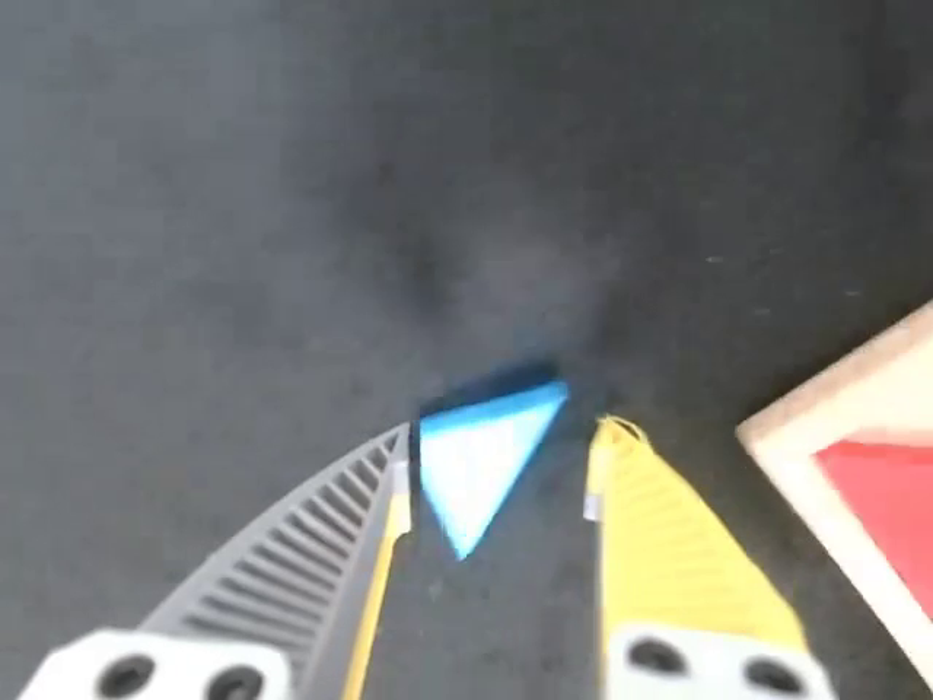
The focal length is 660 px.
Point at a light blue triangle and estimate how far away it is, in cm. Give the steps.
Position in the image: (475, 465)
Edges: (425, 418), (518, 475)
Size in the image = √((518 − 425)² + (475 − 418)²) = 109 px
Real size ≈ 2.3 cm
Distance from the camera = focal length × real size ÷ size in the image = 660 × 2.3 ÷ 109 = 13.9 cm
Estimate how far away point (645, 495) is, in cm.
10.8
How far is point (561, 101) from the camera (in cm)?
11.4
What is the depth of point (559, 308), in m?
0.132
